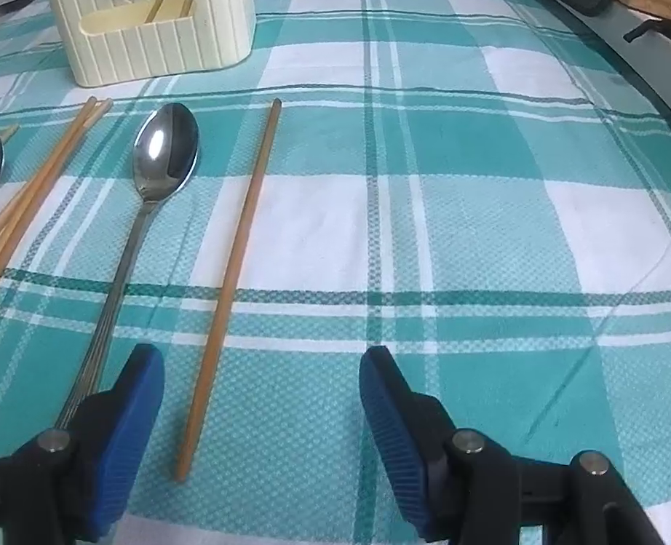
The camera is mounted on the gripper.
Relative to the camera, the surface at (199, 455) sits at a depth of 13.9 cm.
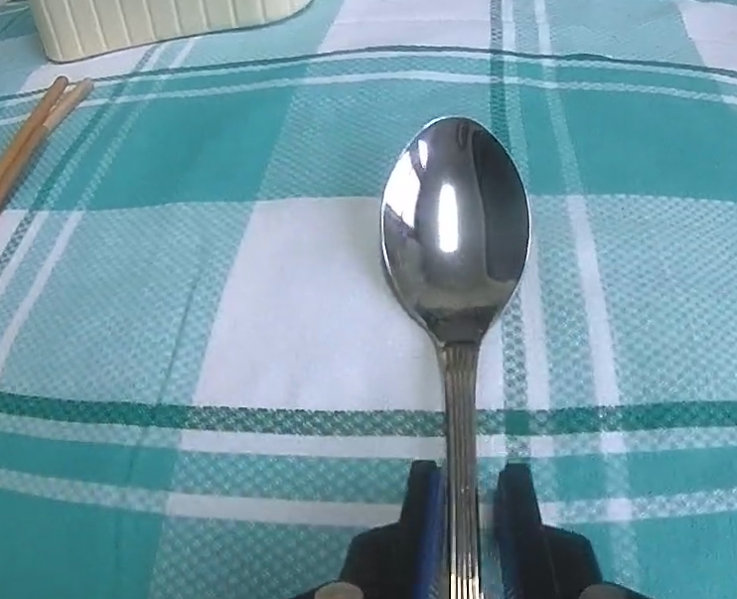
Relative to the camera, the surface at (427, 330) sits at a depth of 15.0 cm.
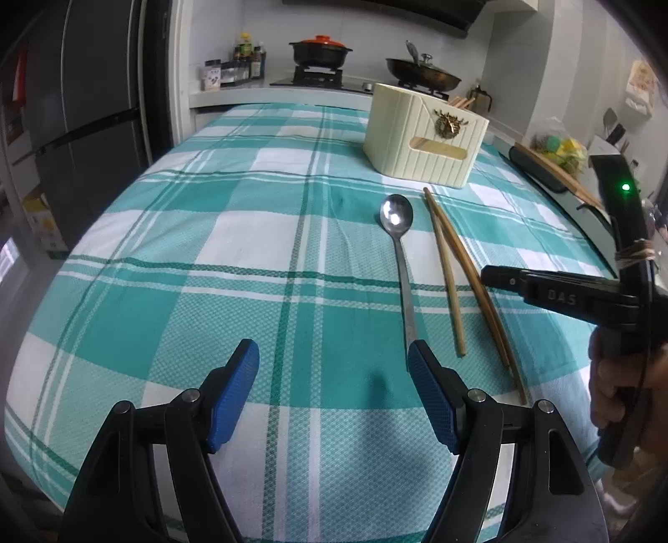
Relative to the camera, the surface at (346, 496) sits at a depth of 9.1 cm.
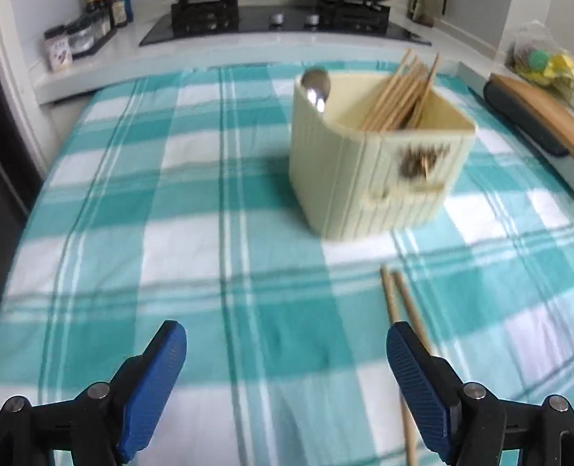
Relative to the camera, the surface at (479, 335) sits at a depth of 25.0 cm.
